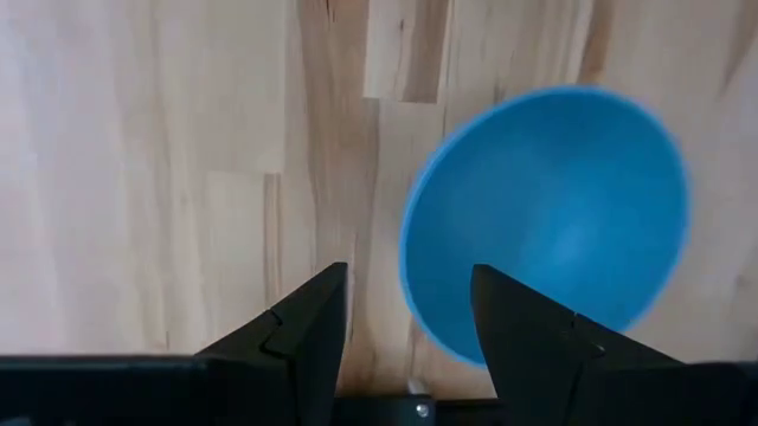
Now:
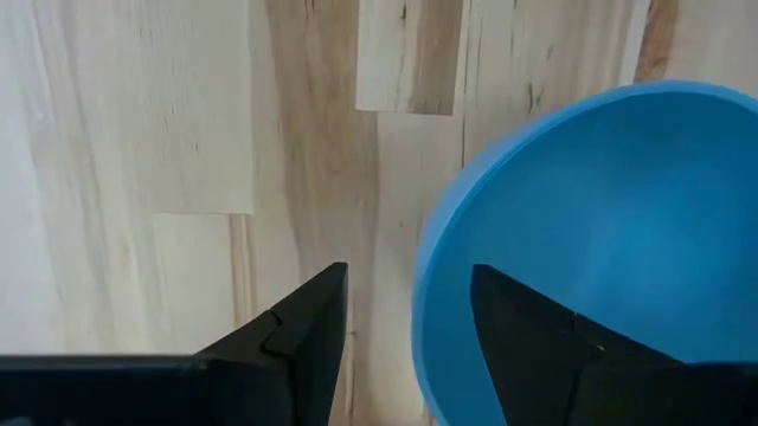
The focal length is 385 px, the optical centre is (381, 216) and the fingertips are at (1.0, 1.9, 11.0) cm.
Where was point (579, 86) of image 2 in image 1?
[534, 85]
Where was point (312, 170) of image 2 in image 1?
[328, 143]
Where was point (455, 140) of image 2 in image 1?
[438, 123]
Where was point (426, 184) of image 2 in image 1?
[415, 156]
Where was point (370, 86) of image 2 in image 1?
[374, 79]
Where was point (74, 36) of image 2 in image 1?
[157, 31]
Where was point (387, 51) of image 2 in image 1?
[389, 51]
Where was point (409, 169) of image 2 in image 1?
[402, 144]
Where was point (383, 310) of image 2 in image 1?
[378, 256]
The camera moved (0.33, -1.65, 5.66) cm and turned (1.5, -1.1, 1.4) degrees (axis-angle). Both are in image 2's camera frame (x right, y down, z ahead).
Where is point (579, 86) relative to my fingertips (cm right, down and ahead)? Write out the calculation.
Same point in image 1: (534, 85)
Lens distortion: small
Corrected for the turn = (534, 85) rotated by (-1.5, 1.1, -1.4) degrees = (538, 91)
Shift in x = 538 - 579 = -41 px
Pixels from centre = 538 - 381 = 157 px
Depth = (focal length · move right - pixels from centre · move ahead) / shift = (385 · 0.33 - 157 · 5.66) / (-41) = (127.05 - 888.62) / (-41) = -761.57 / (-41) = 18.6 cm
Right of the camera = (x - centre x) · depth / focal length = (579 - 381) · 18.6 / 385 = 9.6 cm
Down from the camera = (y - centre y) · depth / focal length = (86 - 216) · 18.6 / 385 = -6.3 cm
From the fingertips = (right, down, depth) - fingertips = (9.6, -6.3, 18.6) - (1.0, 1.9, 11.0) = (8.6, -8.2, 7.6) cm
Is that point where the fingertips would close? no
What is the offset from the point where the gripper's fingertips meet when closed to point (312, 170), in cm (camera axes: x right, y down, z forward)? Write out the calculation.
Same point in image 1: (328, 143)
Lens distortion: small
Corrected for the turn = (328, 143) rotated by (-1.5, 1.1, -1.4) degrees = (334, 155)
Shift in x = 334 - 312 = 22 px
Pixels from centre = 334 - 381 = -47 px
Depth = (focal length · move right - pixels from centre · move ahead) / shift = (385 · 0.33 - (-47) · 5.66) / 22 = (127.05 - (-266.02)) / 22 = 393.07 / 22 = 17.9 cm
Right of the camera = (x - centre x) · depth / focal length = (312 - 381) · 17.9 / 385 = -3.2 cm
Down from the camera = (y - centre y) · depth / focal length = (170 - 216) · 17.9 / 385 = -2.1 cm
From the fingertips = (right, down, depth) - fingertips = (-3.2, -2.1, 17.9) - (1.0, 1.9, 11.0) = (-4.2, -4.0, 6.9) cm
Is that point where the fingertips would close? no
